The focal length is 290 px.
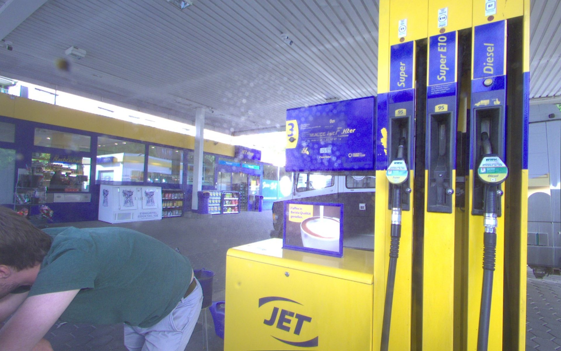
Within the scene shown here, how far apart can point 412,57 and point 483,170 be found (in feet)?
1.89

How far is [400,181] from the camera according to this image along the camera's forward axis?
43.4 inches

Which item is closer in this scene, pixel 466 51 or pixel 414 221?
pixel 466 51

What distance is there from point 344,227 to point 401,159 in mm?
4394

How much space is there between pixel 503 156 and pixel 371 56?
605mm

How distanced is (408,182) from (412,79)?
0.50 m

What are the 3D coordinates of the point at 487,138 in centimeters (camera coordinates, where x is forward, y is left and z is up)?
(143, -103, 20)

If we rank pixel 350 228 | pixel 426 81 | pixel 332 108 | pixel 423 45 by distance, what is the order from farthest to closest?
pixel 350 228
pixel 332 108
pixel 426 81
pixel 423 45

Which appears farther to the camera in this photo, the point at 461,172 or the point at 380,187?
the point at 380,187

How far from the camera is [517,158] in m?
1.15

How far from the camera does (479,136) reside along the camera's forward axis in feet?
4.01

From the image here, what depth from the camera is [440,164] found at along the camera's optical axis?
1.21 m

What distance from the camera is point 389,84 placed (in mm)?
1173

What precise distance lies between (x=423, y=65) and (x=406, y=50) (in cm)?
9

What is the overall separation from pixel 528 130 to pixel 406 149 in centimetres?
58

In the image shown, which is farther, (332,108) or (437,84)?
(332,108)

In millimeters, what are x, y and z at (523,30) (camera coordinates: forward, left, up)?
(1059, -896, 534)

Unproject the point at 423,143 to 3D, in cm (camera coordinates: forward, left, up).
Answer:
(133, -67, 17)

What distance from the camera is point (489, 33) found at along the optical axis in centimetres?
101

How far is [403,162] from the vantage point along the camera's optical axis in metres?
1.15

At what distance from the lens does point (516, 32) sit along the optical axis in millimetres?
1129

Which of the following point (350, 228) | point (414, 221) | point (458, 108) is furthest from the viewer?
point (350, 228)

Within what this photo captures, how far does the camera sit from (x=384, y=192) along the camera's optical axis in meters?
1.47
